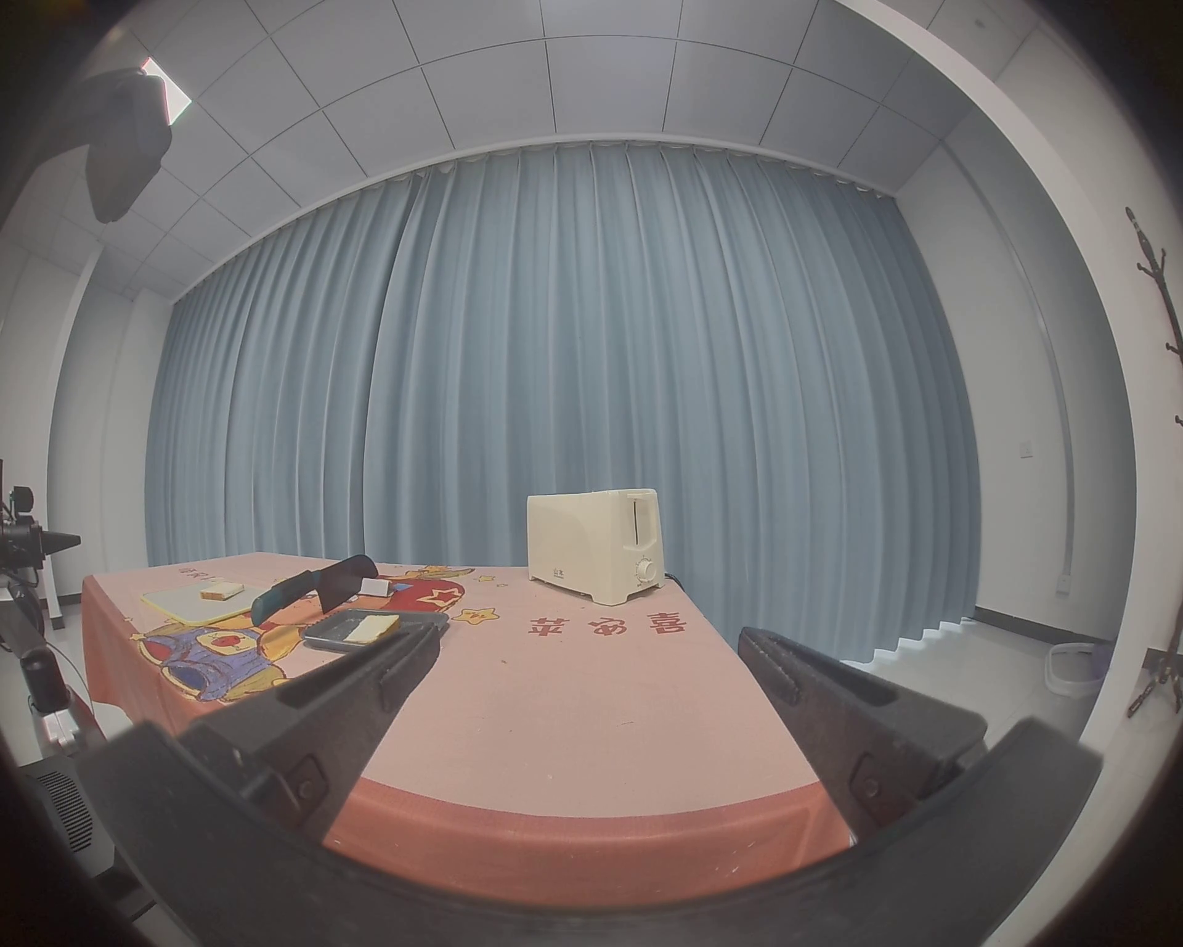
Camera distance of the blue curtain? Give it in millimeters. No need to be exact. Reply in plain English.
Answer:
The estimated depth of the blue curtain from the camera is 1210 millimeters.
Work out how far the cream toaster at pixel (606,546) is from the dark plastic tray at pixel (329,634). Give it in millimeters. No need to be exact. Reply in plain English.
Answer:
distance from the cream toaster at pixel (606,546) to the dark plastic tray at pixel (329,634) is roughly 361 millimeters
